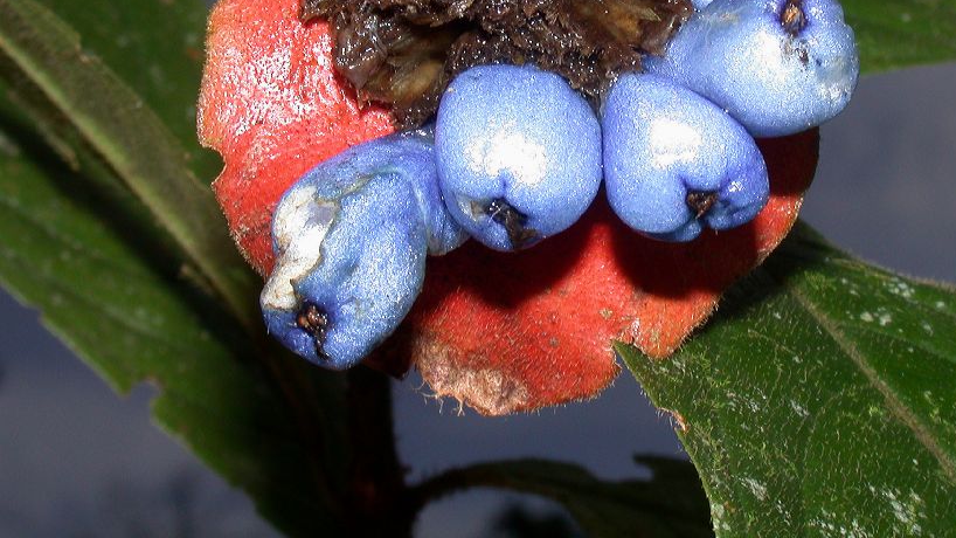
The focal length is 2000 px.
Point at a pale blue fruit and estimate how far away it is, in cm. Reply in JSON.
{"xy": [354, 247], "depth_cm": 9.2}
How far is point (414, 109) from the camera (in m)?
0.101
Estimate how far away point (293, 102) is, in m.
0.103
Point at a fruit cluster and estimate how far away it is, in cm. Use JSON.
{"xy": [527, 109], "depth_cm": 9.2}
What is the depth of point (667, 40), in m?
0.099
